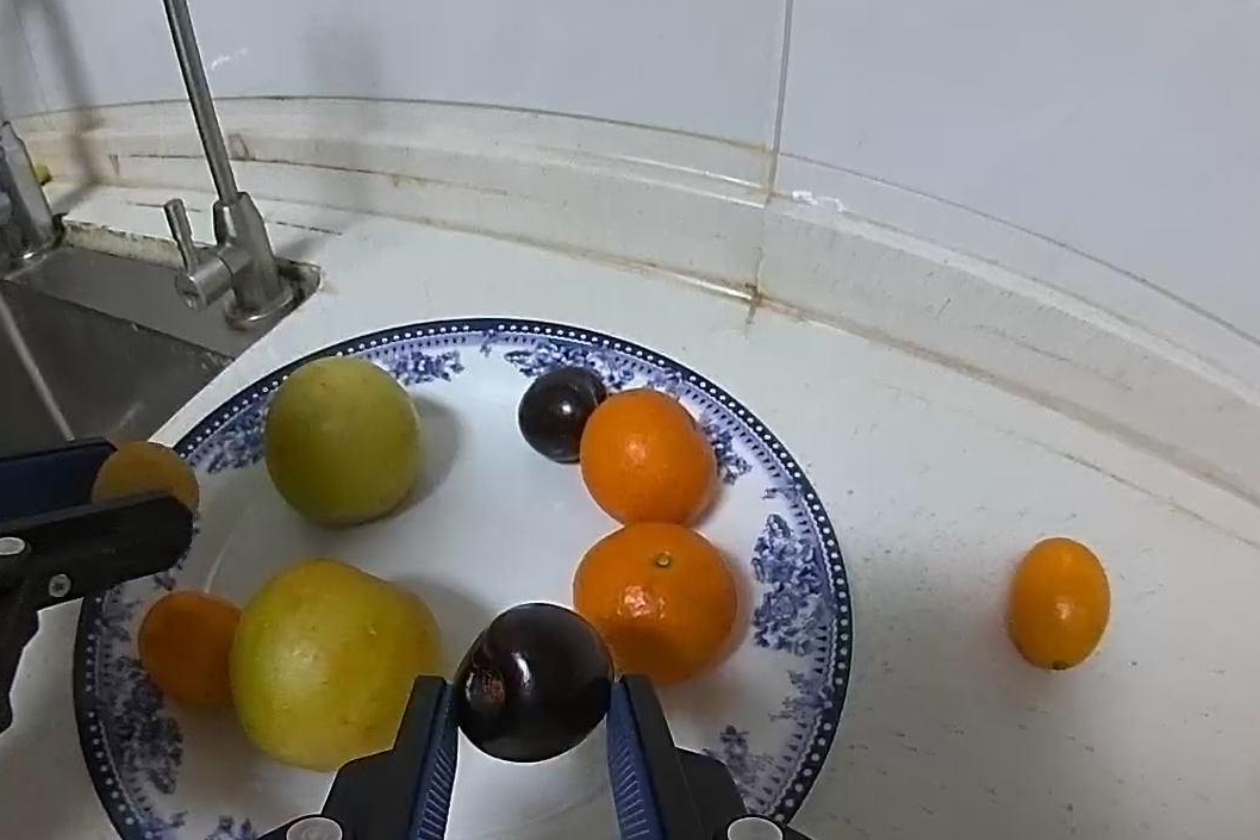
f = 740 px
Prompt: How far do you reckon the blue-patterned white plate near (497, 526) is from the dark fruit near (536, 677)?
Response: approx 106 millimetres

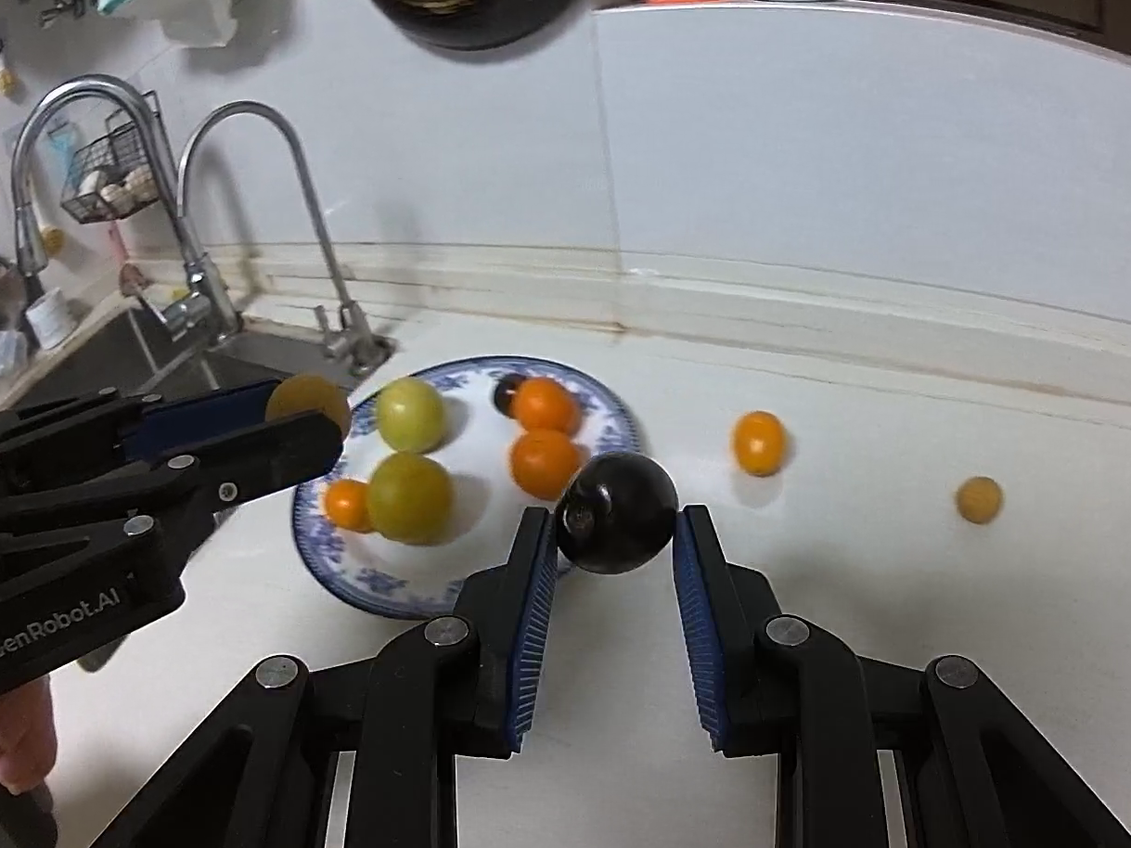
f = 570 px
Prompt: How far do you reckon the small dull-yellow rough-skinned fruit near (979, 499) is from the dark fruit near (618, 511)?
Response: approx 243 millimetres

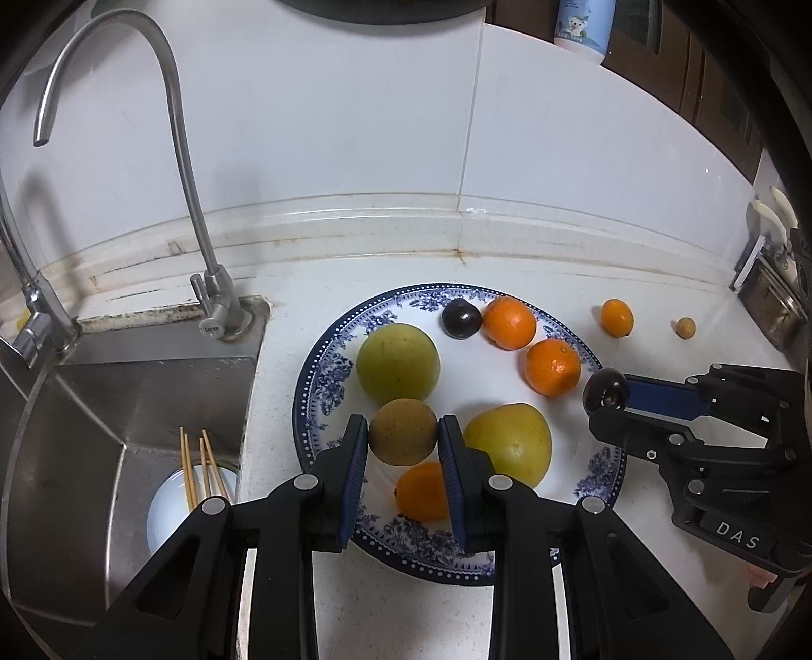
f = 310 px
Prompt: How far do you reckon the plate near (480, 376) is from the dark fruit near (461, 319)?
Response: approx 43 millimetres

